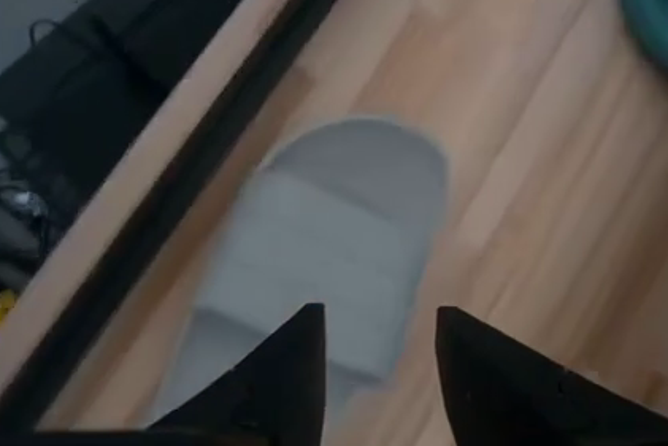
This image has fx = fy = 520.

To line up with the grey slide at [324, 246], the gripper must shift left.
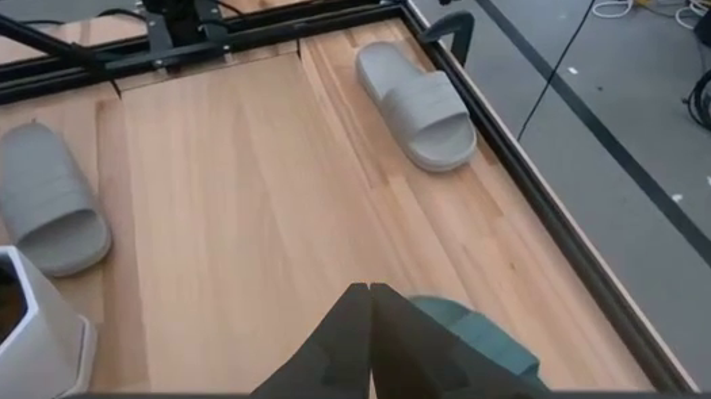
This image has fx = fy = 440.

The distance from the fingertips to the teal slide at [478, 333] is 347 mm.
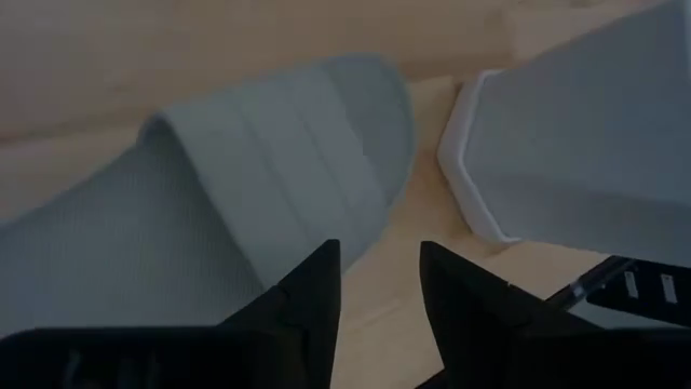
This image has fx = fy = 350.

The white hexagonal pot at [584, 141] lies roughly 116 mm from the fingertips.
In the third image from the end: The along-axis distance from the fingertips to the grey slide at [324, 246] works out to 115 mm.
